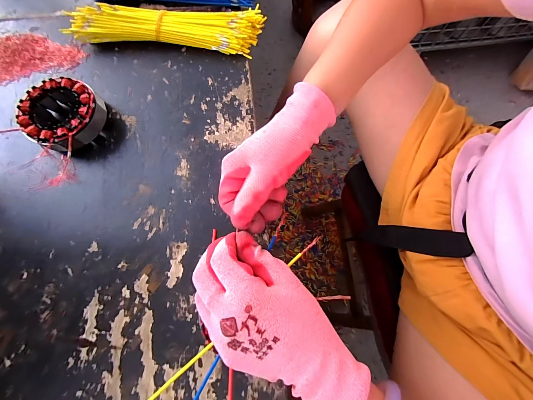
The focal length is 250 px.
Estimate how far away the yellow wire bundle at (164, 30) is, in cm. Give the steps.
Opposite edges: (62, 30), (261, 32)
True size ≈ 28.9 cm
Apparent size = √((261 − 62)² + (32 − 30)²) = 199 px
Depth = focal length × true size ÷ apparent size = 250 × 28.9 ÷ 199 = 36.3 cm
